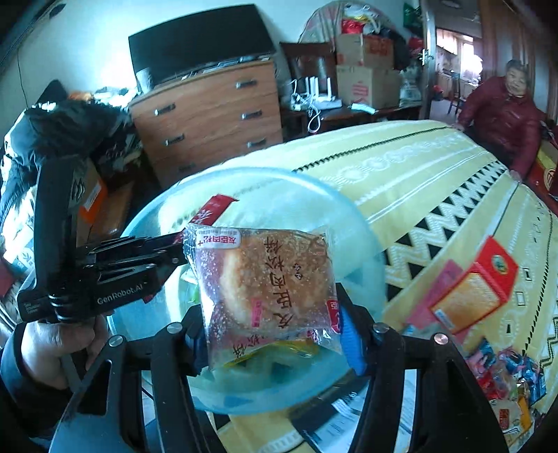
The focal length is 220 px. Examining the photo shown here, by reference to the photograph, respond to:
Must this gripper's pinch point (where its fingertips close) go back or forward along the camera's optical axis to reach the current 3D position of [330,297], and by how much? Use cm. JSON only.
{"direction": "back", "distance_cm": 3.7}

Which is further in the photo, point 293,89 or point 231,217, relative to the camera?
point 293,89

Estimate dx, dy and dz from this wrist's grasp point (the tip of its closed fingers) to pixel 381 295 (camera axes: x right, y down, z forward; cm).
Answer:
(10.0, 2.7, 5.9)

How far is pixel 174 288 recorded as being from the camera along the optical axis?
32.0 centimetres

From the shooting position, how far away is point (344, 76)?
3.906ft

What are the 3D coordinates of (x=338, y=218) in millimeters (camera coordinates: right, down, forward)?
(81, -18, 282)

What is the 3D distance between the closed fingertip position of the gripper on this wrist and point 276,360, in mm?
176

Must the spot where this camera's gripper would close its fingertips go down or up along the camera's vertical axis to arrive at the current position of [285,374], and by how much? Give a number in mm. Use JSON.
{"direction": "down", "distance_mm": 145}

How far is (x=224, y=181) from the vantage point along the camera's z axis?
351 millimetres

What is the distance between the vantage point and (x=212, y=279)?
8.8cm

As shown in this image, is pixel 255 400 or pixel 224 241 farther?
pixel 255 400

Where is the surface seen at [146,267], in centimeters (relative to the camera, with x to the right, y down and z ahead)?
(-8.2, 2.2, 11.3)

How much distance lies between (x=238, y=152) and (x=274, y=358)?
109.3 cm

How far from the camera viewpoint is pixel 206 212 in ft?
0.638

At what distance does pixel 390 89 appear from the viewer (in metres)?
1.173

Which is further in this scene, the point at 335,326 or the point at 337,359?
the point at 337,359

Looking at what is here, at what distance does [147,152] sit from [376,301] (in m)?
1.134

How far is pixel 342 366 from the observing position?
0.477 feet

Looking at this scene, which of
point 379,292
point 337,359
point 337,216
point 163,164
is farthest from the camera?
point 163,164

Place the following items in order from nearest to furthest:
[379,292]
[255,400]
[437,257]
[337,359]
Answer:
[255,400], [337,359], [379,292], [437,257]

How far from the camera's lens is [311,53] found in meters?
1.131

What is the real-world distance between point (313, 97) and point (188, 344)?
4.760 ft

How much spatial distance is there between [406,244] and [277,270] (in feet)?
1.214

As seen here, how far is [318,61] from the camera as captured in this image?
1.192 m

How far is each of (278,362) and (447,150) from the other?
899 mm

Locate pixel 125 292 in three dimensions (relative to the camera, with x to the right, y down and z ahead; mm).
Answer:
(-90, 36, 98)

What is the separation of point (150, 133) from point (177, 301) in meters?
0.917
